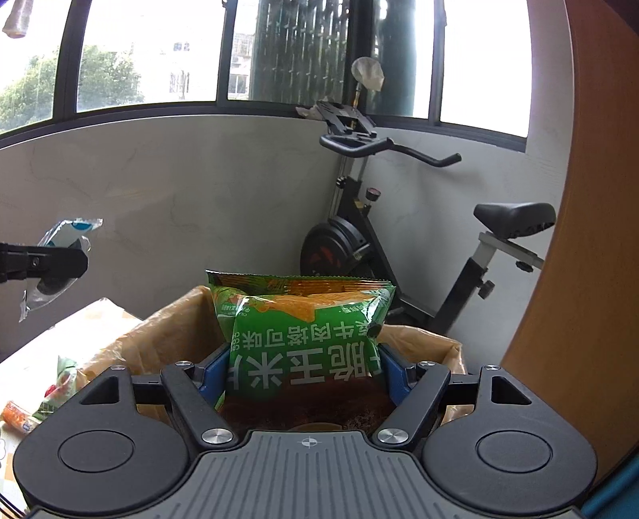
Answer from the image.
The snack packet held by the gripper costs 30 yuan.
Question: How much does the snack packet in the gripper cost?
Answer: It costs 30 yuan.

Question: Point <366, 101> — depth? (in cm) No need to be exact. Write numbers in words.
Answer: one hundred forty-three centimetres

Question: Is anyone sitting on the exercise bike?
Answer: No, the exercise bike's seat is empty.

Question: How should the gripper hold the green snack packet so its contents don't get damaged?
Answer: Grip it gently with light, even pressure so the contents aren't crushed and the packet doesn't burst.

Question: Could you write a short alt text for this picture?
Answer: A robot gripper holds a green snack packet in front of a brown paper-like container, with an exercise bike by curved windows behind.

